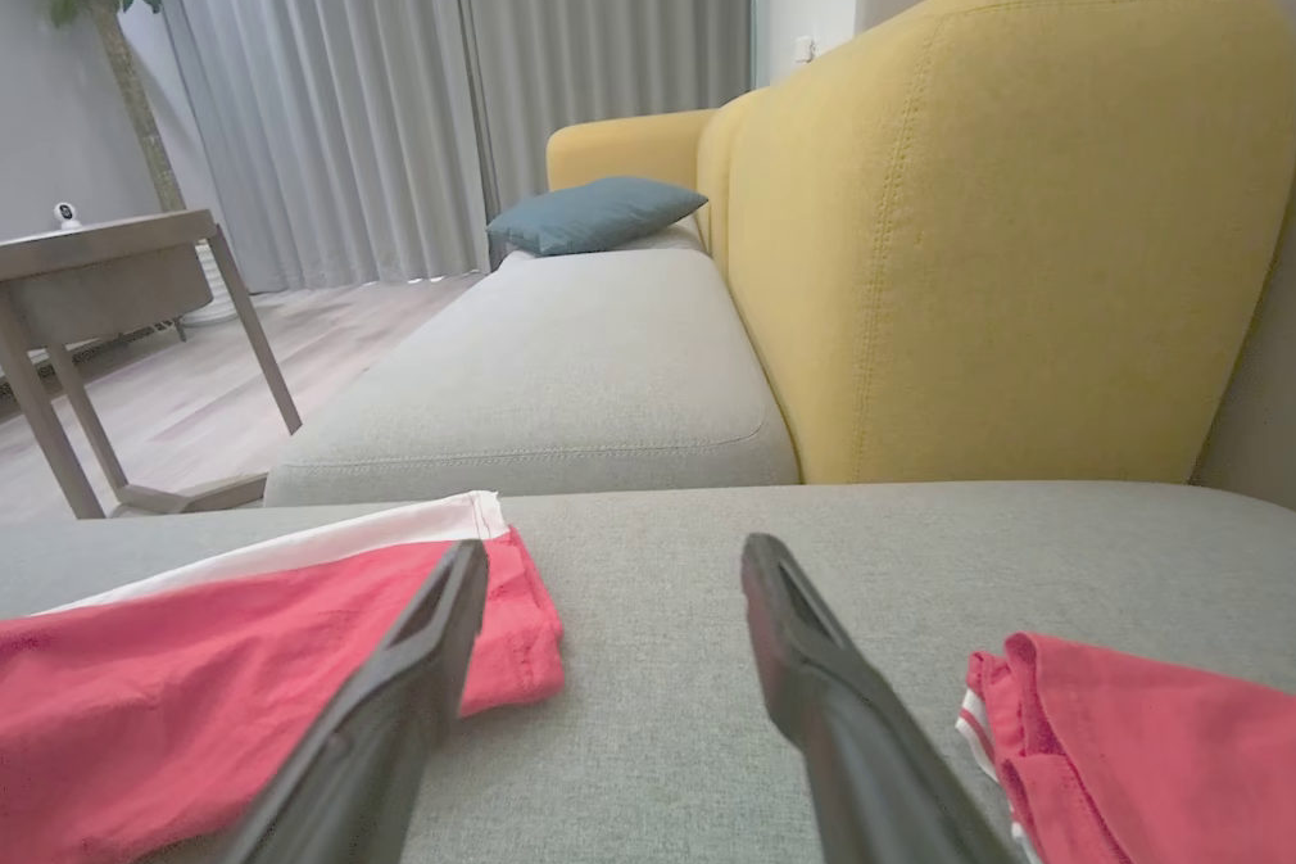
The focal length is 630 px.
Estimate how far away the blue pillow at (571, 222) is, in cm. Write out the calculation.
Actual size ≈ 50.9 cm
Endpoints: (505, 240), (691, 191)
Size in the image = √((691 − 505)² + (240 − 191)²) = 192 px
Depth = focal length × actual size ÷ size in the image = 630 × 50.9 ÷ 192 = 167.0 cm
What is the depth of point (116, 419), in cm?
196.4
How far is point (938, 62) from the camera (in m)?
0.41
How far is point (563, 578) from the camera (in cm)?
34.1
